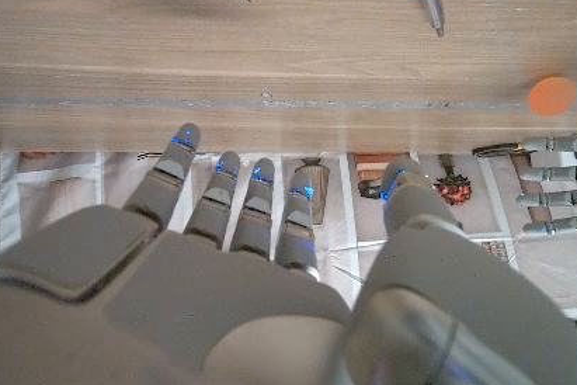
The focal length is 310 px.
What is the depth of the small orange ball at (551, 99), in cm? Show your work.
True span: about 4.4 cm
Edge pixels: (551, 76), (551, 115)
Span in the image = 115 - 76 = 39 px
Distance from the camera = focal length * true span / span in the image = 310 * 4.4 / 39 = 35.0 cm
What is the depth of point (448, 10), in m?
0.257
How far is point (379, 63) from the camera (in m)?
0.334
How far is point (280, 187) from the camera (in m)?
0.669
